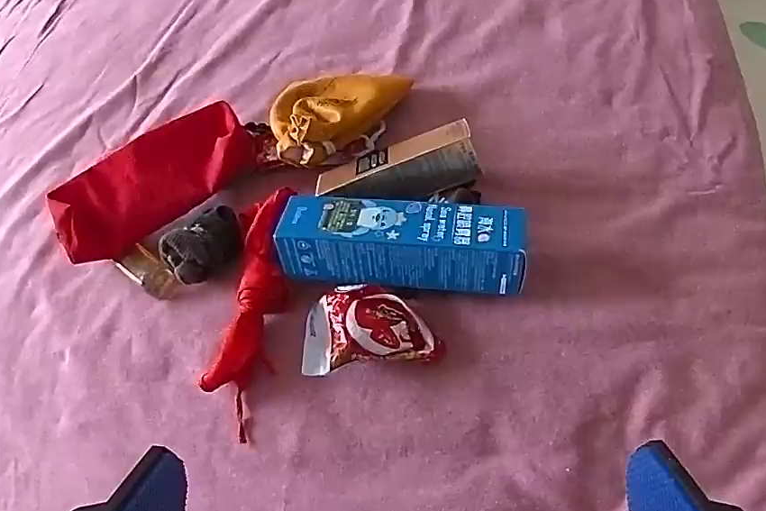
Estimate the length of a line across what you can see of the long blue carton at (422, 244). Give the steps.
True size ≈ 17.2 cm
Opposite edges: (274, 235), (525, 251)
Size in the image = sqrt((525 - 274)^2 + (251 - 235)^2) = 252 px
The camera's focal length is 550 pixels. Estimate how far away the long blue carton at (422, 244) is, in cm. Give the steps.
Distance = focal length * true size / size in the image = 550 * 17.2 / 252 = 37.5 cm
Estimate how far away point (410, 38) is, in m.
0.591
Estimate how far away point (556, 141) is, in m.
0.485
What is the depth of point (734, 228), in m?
0.409
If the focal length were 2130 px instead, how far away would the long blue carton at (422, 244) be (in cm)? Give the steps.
Distance = focal length * true size / size in the image = 2130 * 17.2 / 252 = 145.4 cm
